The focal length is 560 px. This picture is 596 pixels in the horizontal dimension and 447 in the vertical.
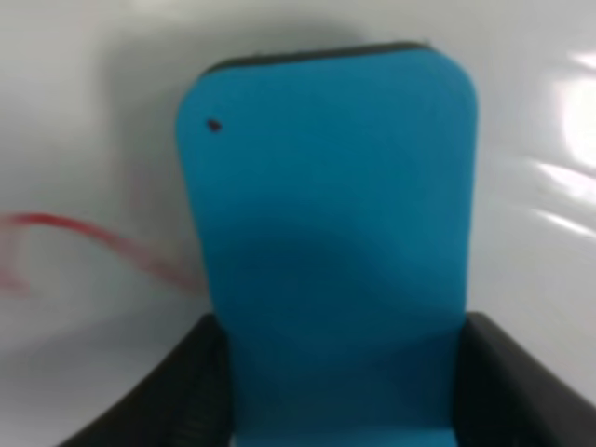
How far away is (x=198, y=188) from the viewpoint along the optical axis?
0.097m

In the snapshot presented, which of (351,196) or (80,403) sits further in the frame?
(80,403)

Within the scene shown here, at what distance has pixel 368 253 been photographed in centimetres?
10.2

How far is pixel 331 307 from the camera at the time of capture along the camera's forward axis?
106 millimetres

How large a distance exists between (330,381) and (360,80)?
0.059m

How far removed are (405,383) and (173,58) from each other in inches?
3.19

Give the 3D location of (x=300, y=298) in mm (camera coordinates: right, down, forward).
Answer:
(1, 15, 106)

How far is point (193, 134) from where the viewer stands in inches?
3.67

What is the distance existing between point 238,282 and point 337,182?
0.026 meters

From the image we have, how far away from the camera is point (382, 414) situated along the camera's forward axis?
11.5 centimetres

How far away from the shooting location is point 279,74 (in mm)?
90

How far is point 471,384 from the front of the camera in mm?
103

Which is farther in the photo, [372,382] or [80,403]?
[80,403]

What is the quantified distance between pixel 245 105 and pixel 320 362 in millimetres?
52

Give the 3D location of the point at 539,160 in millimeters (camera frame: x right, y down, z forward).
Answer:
(54, -13, 127)

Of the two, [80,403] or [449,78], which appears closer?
[449,78]

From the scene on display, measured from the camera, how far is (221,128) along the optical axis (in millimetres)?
93
